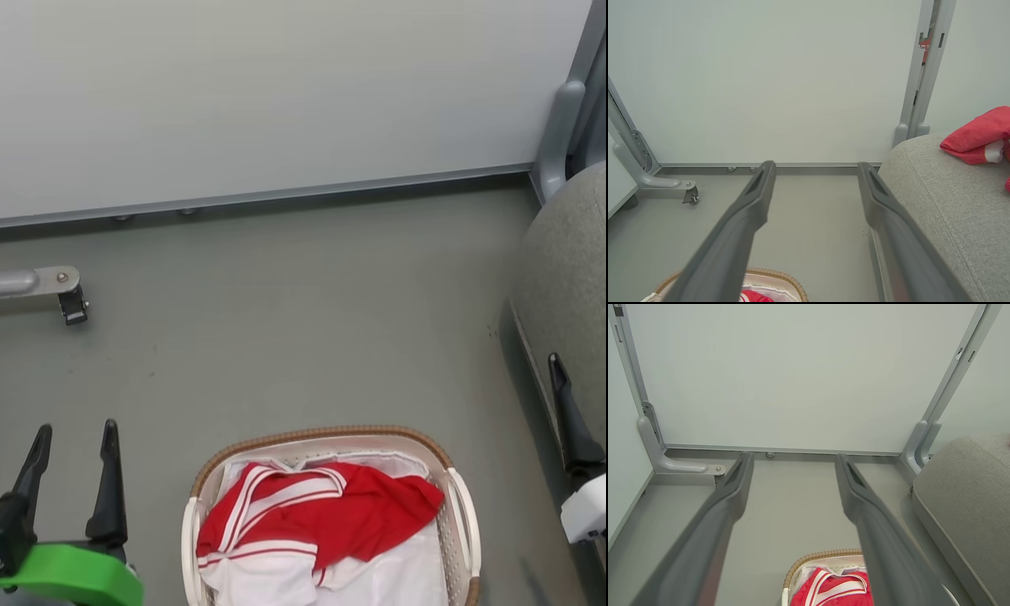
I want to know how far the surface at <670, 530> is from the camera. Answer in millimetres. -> 513mm
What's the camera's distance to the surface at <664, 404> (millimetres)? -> 566mm
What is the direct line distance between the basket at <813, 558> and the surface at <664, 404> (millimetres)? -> 587mm
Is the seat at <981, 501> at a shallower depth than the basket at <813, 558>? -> no
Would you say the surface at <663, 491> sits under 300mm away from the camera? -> no
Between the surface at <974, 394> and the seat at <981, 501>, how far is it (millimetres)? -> 495mm
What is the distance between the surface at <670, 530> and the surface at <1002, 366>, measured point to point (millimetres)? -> 1163mm
